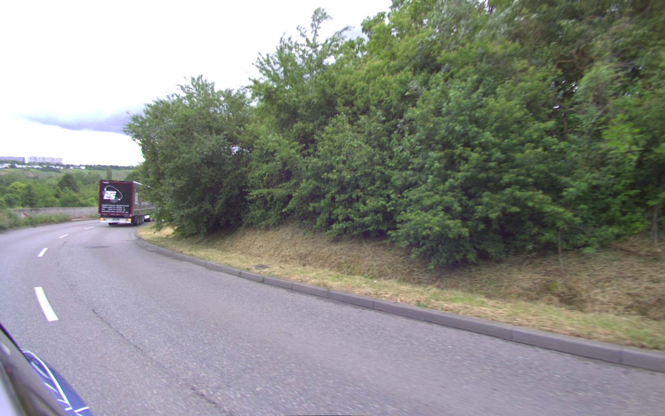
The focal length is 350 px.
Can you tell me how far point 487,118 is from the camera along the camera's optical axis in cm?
614

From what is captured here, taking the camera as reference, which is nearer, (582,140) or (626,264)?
(626,264)

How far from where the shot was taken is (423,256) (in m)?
7.05

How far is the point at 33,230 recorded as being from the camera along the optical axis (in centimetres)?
2558

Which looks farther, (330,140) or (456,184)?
(330,140)

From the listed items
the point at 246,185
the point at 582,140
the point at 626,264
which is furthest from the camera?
the point at 246,185

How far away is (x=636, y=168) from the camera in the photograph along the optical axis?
558 cm

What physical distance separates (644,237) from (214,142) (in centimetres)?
1123

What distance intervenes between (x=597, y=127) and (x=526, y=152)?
276 centimetres

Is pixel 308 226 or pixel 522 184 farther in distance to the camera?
pixel 308 226

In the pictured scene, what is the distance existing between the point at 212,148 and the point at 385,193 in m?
6.93

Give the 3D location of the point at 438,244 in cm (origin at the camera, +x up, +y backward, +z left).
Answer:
(-68, -632, -203)

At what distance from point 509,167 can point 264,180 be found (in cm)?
785

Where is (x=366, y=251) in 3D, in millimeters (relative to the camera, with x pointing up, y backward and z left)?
(-1030, -8128, -915)

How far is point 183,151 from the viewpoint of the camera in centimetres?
1188

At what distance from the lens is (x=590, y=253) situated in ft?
18.0

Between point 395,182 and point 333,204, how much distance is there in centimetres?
188

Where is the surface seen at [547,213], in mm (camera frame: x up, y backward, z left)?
(-110, -5880, -3739)

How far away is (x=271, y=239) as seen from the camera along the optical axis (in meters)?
11.1

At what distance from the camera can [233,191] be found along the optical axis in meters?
12.7

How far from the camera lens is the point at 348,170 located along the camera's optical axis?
830 cm

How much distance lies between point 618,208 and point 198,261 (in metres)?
9.69

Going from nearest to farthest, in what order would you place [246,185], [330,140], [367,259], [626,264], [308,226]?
[626,264] → [367,259] → [330,140] → [308,226] → [246,185]
